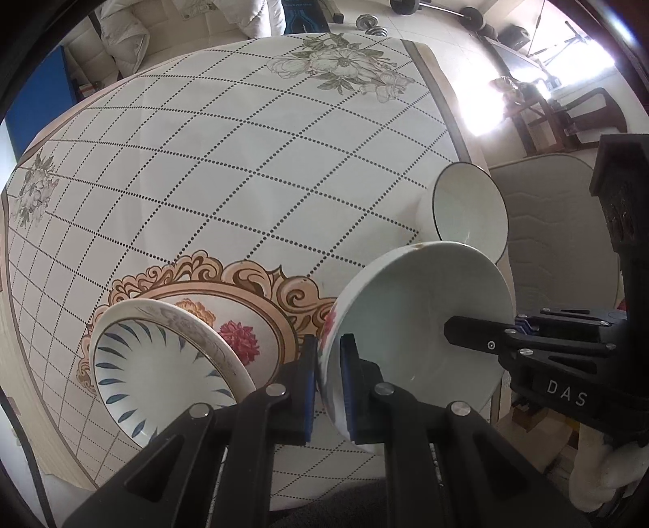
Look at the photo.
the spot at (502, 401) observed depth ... 31.7 centimetres
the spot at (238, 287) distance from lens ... 23.9 centimetres
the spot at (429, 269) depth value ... 13.6 centimetres
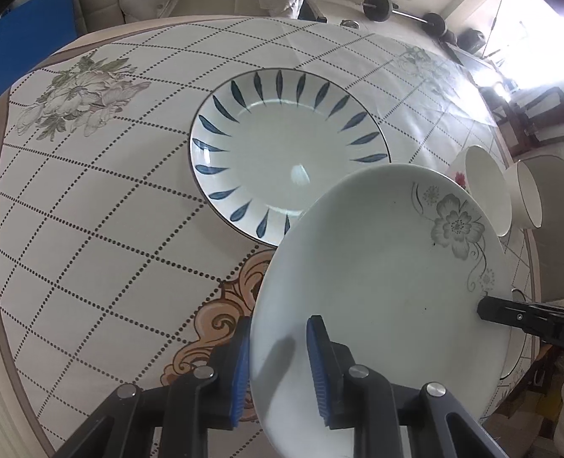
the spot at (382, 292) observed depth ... 15.1 centimetres
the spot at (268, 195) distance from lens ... 22.5 centimetres
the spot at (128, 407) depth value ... 4.9 centimetres
